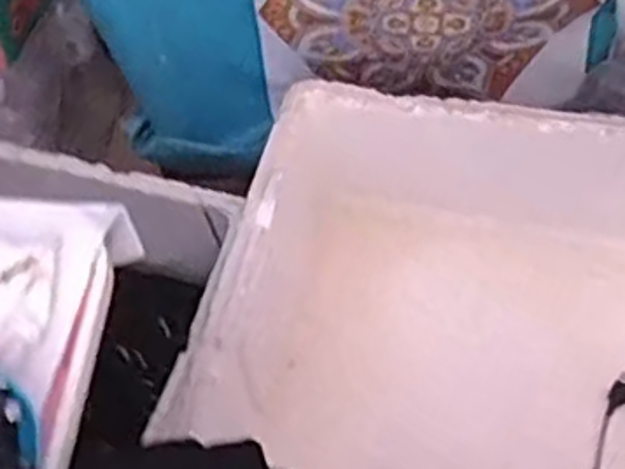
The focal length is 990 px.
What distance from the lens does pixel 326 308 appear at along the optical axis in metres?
0.89

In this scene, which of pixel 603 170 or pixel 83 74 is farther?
pixel 83 74

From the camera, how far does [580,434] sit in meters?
0.85

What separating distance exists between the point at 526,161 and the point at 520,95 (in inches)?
10.41

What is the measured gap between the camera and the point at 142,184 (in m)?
0.92

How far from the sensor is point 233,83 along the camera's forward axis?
987 millimetres

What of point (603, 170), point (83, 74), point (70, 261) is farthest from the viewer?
point (83, 74)

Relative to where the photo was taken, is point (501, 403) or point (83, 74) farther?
point (83, 74)

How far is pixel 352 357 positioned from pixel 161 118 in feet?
1.01

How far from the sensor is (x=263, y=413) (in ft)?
2.81

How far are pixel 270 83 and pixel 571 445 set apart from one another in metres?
0.45

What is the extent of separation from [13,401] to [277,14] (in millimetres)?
559

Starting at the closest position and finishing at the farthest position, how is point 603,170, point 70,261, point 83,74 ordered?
1. point 70,261
2. point 603,170
3. point 83,74

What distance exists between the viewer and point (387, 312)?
2.938ft

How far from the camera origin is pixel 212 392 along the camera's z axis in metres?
0.74

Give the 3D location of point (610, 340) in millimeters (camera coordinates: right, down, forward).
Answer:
(254, 90, 872)

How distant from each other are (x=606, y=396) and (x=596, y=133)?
0.726 ft

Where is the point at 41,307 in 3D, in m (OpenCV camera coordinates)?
(-0.139, 0.037, 0.502)

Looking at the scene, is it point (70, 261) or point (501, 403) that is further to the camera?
point (501, 403)

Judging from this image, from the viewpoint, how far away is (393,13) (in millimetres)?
895

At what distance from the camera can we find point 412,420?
87.1 centimetres

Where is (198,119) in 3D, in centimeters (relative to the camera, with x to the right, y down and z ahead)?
(-11.5, -11.6, 99.4)
